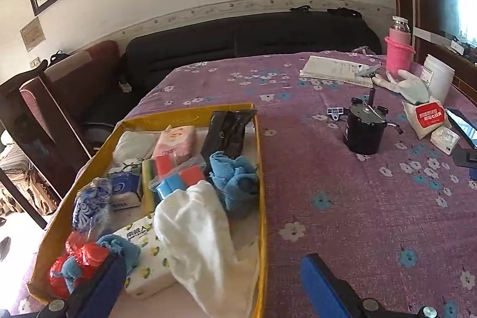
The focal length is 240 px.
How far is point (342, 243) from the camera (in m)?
0.196
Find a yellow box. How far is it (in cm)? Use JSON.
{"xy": [199, 116], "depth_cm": 36.7}
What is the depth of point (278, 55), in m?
0.665
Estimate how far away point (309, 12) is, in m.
1.199
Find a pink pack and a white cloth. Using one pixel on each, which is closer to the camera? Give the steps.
Pink pack: at (175, 140), depth ~ 32.6 cm
White cloth: at (190, 222), depth ~ 18.6 cm
Compare the depths: 18.6 < 32.6
Closer to the camera: white cloth
